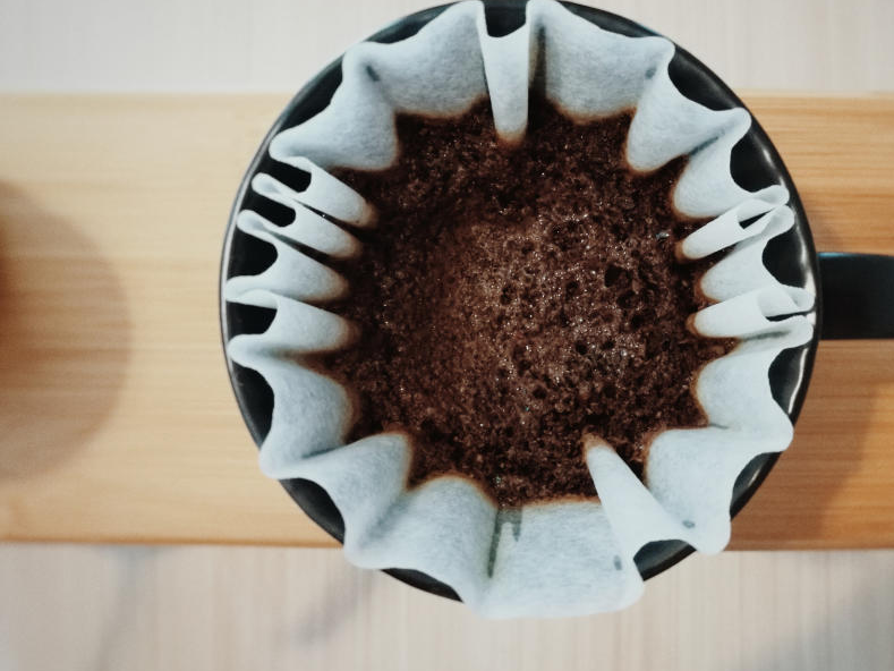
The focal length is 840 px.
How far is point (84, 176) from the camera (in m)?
0.20
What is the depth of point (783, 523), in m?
0.20
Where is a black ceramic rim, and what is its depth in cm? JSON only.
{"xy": [745, 170], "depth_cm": 15.5}
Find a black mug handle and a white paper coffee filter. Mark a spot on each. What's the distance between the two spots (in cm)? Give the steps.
Black mug handle: at (868, 296), depth ≈ 15.5 cm
White paper coffee filter: at (456, 507), depth ≈ 16.6 cm
Difference in the image plane ≈ 8.8 cm
Depth difference = 16.6 − 15.5 = 1.1 cm
Straight-line distance = √(difference in the image plane² + depth difference²) = √(8.8² + 1.1²) = 8.9 cm
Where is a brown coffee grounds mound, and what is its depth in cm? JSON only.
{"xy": [519, 303], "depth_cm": 19.1}
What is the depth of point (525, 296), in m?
0.19
